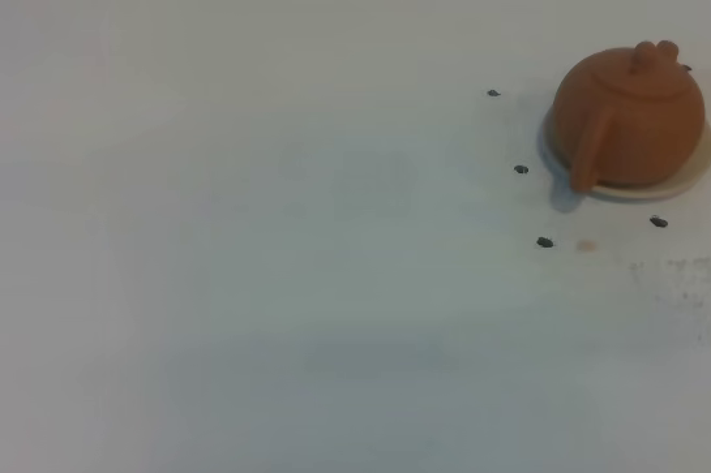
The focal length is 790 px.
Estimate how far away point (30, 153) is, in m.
0.514
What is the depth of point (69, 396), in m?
0.405
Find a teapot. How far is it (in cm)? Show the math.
Position in the image: (626, 116)
Edges: (553, 133), (702, 102)
Size in the image = √((702 − 553)² + (133 − 102)²) = 152 px
Actual size ≈ 8.4 cm
Depth = focal length × actual size ÷ size in the image = 790 × 8.4 ÷ 152 = 43.7 cm
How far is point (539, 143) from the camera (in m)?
0.515
